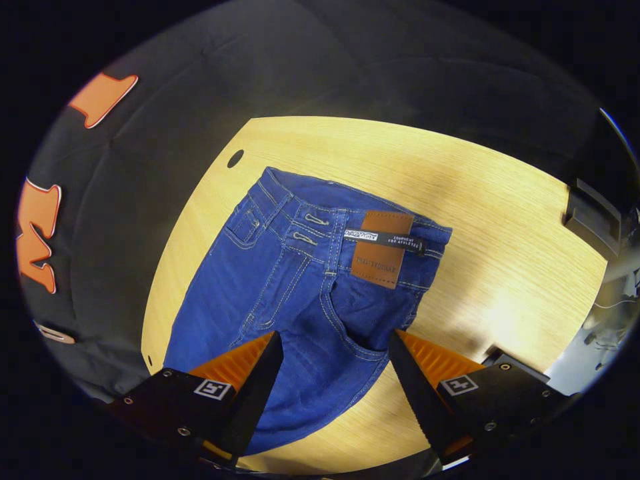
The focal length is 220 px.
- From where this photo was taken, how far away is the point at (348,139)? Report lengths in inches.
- 10.8 in
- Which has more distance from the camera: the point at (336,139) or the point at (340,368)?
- the point at (336,139)
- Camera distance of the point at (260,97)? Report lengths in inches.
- 18.4 in
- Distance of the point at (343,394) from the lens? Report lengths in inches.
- 5.4 in
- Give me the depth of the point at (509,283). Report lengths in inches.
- 4.8 in
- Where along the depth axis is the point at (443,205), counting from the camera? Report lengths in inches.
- 6.9 in
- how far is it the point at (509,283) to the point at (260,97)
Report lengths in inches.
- 27.6 in
